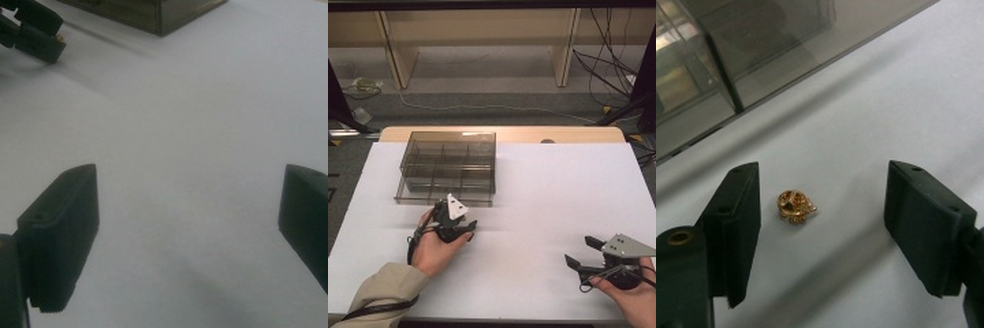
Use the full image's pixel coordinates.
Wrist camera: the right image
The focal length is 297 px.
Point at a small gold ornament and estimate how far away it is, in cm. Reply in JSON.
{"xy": [795, 205], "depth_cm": 11.1}
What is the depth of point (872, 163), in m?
0.122
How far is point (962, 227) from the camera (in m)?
0.064
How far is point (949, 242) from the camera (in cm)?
6.5
